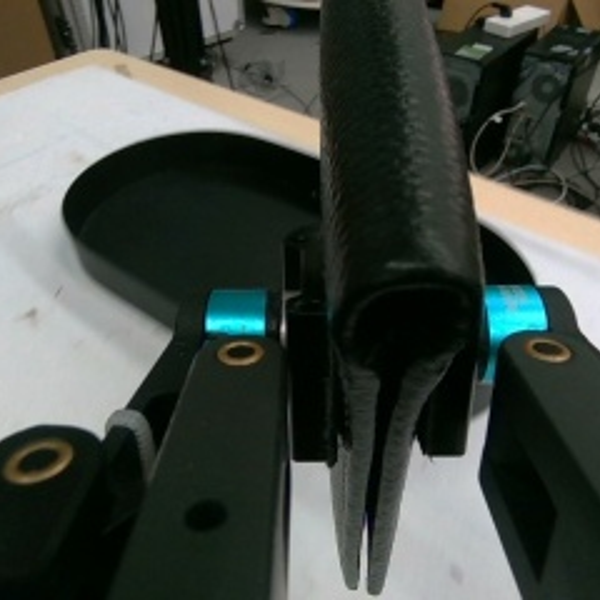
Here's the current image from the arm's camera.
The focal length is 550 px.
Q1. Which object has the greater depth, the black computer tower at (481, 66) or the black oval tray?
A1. the black computer tower

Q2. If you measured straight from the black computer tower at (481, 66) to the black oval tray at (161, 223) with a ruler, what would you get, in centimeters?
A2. 125.5 cm

